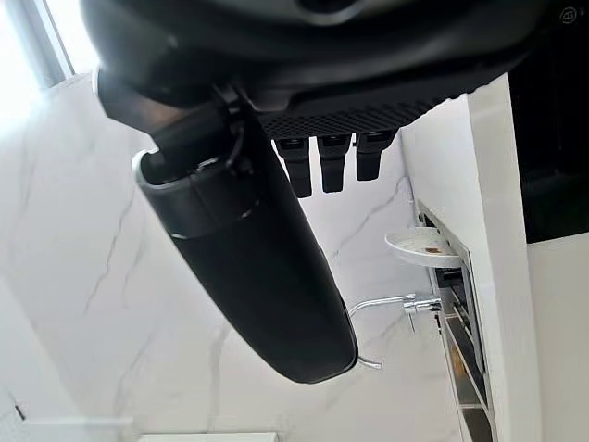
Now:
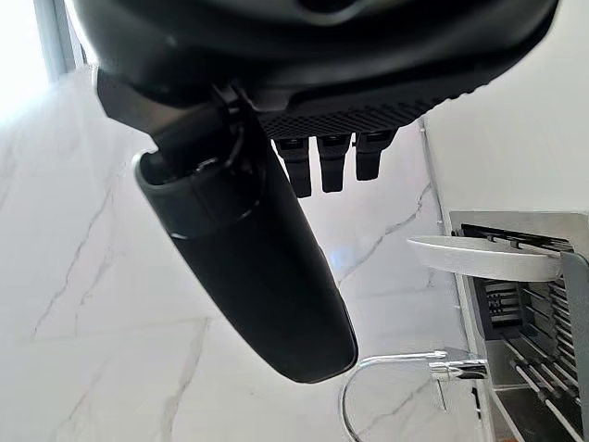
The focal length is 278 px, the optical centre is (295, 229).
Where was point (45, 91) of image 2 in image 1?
[44, 94]
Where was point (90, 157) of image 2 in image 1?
[106, 160]
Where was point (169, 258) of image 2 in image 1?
hidden
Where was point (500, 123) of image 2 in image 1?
[446, 175]
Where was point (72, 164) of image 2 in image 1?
[90, 166]
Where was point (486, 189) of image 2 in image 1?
[440, 204]
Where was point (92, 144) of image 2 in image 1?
[105, 147]
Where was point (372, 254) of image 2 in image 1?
[361, 228]
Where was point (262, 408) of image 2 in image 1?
hidden
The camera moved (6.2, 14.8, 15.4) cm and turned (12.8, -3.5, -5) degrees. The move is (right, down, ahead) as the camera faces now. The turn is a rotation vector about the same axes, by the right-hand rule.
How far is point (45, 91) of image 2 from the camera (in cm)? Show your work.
Same point in image 1: (44, 94)
Lens distortion: small
With the camera's turn undone = (44, 94) rotated by (-12.8, 3.5, 5) degrees = (100, 151)
Disparity in y = 151 − 91 = 60 px
Pixels from centre = 151 − 229 = -78 px
Depth = (focal length × move down − pixels from centre × move ahead) ÷ disparity = (278 × 14.8 − (-78) × 15.4) ÷ 60 = (4114.4 − (-1201.2)) ÷ 60 = 5315.6 ÷ 60 = 88.6 cm
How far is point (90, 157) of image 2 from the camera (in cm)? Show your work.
Same point in image 1: (106, 160)
Lens distortion: small
With the camera's turn undone = (106, 160) rotated by (-12.8, 3.5, 5) degrees = (139, 211)
Disparity in y = 211 − 157 = 54 px
Pixels from centre = 211 − 229 = -18 px
Depth = (focal length × move down − pixels from centre × move ahead) ÷ disparity = (278 × 14.8 − (-18) × 15.4) ÷ 54 = (4114.4 − (-277.2)) ÷ 54 = 4391.6 ÷ 54 = 81.3 cm
